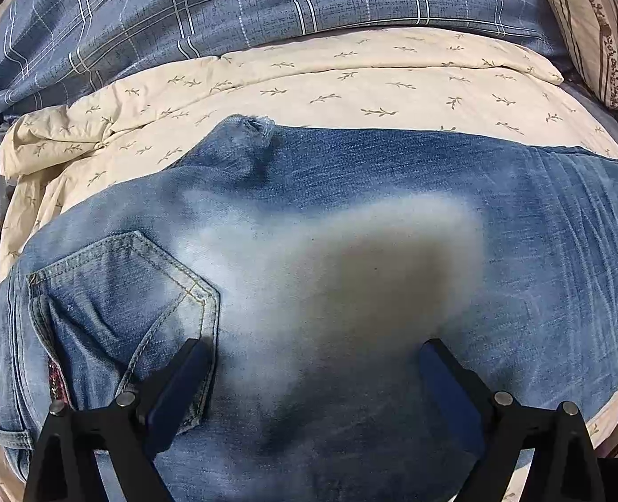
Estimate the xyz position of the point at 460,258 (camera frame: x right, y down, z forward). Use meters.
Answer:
(0.070, 0.003, 0.113)

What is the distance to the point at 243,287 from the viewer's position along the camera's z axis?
118 millimetres

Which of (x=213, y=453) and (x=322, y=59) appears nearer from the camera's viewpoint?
(x=213, y=453)

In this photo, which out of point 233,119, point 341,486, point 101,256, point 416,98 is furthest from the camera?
point 416,98

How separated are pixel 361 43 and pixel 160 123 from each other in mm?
250

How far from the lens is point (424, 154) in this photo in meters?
0.141

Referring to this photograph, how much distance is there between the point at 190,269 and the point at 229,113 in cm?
16.7

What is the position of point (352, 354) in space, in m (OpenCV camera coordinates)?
(0.017, 0.041, 0.103)

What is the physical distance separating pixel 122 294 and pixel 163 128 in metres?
0.208

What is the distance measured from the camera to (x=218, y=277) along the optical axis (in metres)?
0.120

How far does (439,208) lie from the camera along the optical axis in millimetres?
126

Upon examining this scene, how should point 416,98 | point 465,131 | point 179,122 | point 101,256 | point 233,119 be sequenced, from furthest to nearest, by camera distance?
point 179,122, point 416,98, point 465,131, point 233,119, point 101,256

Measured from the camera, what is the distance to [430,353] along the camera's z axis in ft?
0.302

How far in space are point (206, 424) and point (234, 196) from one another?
0.114 meters

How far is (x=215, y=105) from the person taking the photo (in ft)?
0.772

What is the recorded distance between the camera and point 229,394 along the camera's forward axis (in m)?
0.100

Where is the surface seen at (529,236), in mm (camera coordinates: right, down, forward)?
(115, -9, 109)

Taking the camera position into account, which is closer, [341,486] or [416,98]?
[341,486]

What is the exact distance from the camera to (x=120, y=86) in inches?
10.46

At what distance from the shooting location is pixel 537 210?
11.4cm

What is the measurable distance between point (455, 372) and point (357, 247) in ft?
0.227

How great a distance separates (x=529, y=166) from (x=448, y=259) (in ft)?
0.323

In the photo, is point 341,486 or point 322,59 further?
point 322,59
